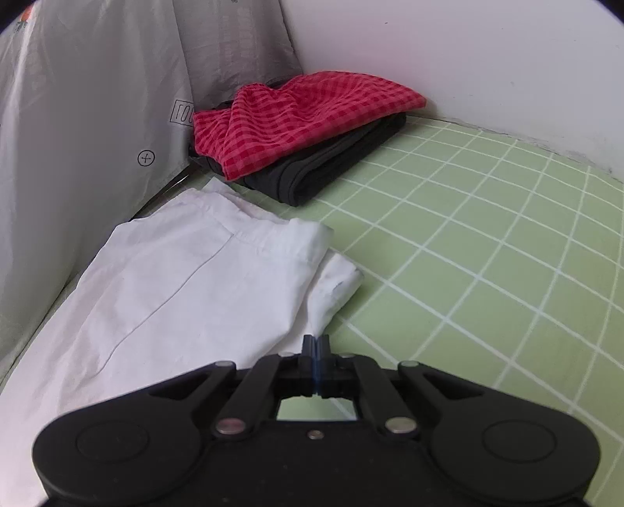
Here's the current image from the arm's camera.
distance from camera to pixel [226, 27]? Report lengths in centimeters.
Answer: 31.9
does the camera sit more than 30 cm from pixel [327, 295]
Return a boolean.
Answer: False
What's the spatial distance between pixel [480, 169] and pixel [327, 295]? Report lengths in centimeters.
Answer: 19.6
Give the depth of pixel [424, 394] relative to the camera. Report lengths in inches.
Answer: 2.6
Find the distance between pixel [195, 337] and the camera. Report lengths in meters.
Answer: 0.181
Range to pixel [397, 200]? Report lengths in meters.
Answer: 0.237
